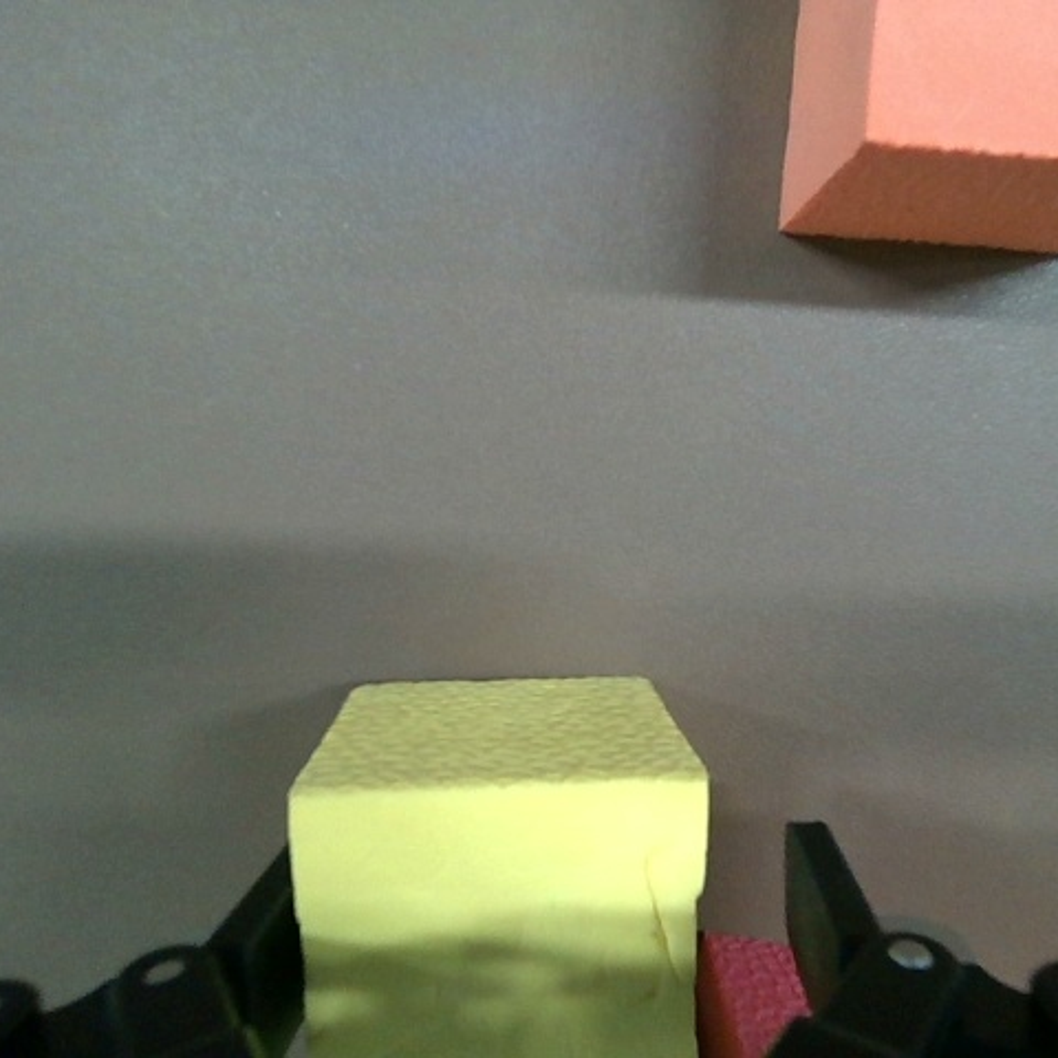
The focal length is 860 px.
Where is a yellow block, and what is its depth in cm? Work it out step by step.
Position in the image: (497, 838)
Edges: (294, 868), (704, 868)
Span in the image = 704 - 294 = 410 px
True span ~ 5.8 cm
Depth = focal length * true span / span in the image = 860 * 5.8 / 410 = 12.2 cm
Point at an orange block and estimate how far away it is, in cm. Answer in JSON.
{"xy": [1054, 126], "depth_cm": 11.1}
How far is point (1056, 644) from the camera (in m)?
0.18
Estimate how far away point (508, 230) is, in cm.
16.9
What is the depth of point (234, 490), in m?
0.17
